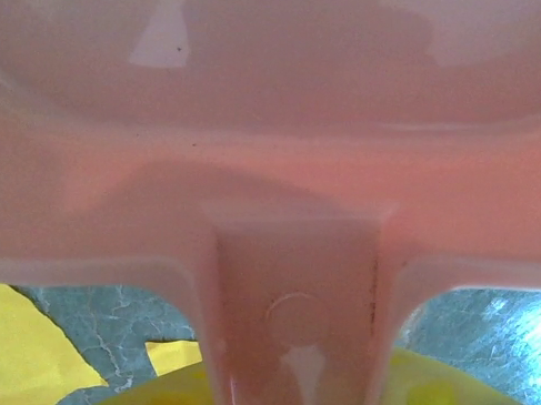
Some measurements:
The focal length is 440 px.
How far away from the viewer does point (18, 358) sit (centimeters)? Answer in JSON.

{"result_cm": 14.9}

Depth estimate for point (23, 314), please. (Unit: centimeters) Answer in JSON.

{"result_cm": 13.3}

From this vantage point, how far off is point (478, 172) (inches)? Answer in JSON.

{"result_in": 2.6}

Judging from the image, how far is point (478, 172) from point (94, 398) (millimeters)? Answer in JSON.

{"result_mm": 163}

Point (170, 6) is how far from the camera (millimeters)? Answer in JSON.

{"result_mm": 70}

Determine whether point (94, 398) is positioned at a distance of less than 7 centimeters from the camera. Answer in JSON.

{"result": false}

